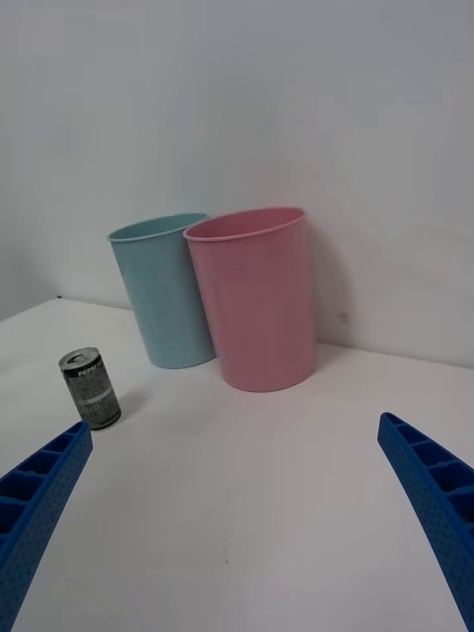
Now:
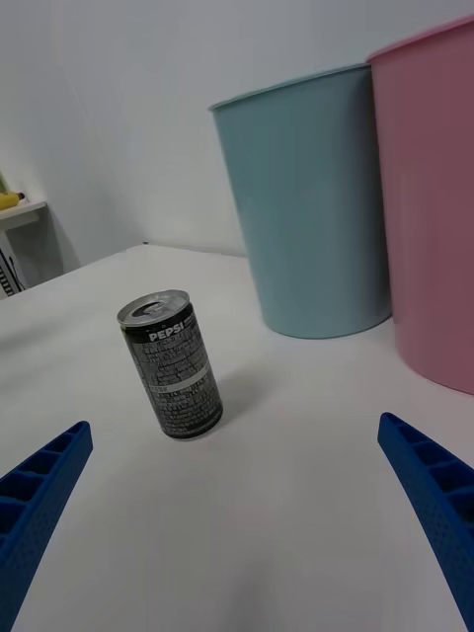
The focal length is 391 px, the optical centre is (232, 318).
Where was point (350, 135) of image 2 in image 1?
[183, 260]
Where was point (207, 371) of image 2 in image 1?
[111, 390]
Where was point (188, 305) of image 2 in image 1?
[98, 355]
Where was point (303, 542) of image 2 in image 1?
[157, 463]
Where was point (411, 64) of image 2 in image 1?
[195, 247]
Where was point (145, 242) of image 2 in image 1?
[59, 296]
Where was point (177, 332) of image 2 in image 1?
[93, 370]
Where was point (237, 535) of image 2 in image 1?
[127, 466]
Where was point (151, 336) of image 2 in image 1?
[79, 373]
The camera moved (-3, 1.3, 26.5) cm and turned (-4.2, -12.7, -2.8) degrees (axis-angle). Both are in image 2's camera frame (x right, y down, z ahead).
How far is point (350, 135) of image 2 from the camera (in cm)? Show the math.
Same point in image 1: (183, 260)
Lens distortion: small
With the camera's turn undone = (183, 260) rotated by (4.2, 12.7, 2.8) degrees = (274, 230)
Shift in y = 230 - 135 = 95 px
Pixels from centre = 230 - 318 = -88 px
Depth = (focal length * move down - pixels from centre * move ahead) / shift = (391 * 1.3 - (-88) * 26.5) / 95 = (508.3 - (-2332)) / 95 = 2840.3 / 95 = 29.9 cm
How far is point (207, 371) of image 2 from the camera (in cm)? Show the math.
Same point in image 1: (111, 390)
Lens distortion: small
With the camera's turn undone = (111, 390) rotated by (4.2, 12.7, 2.8) degrees = (200, 355)
Shift in y = 355 - 371 = -16 px
Pixels from centre = 355 - 318 = 37 px
Depth = (focal length * move down - pixels from centre * move ahead) / shift = (391 * 1.3 - 37 * 26.5) / (-16) = (508.3 - 980.5) / (-16) = -472.2 / (-16) = 29.5 cm
